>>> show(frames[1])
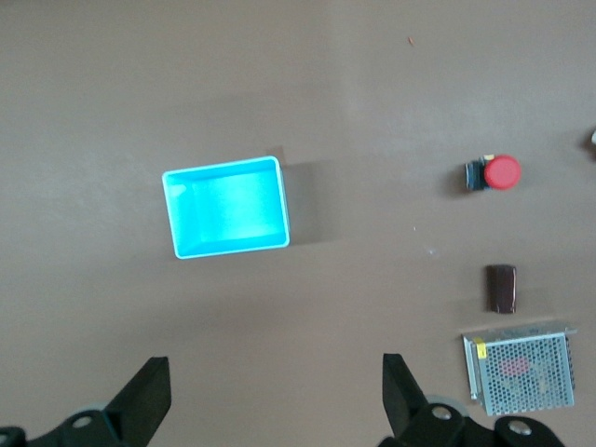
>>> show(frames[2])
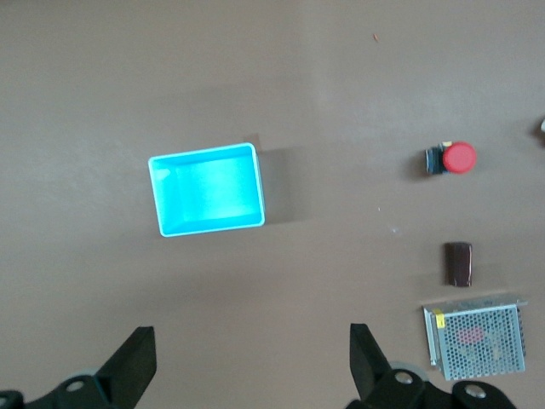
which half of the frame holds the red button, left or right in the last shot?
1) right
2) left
1
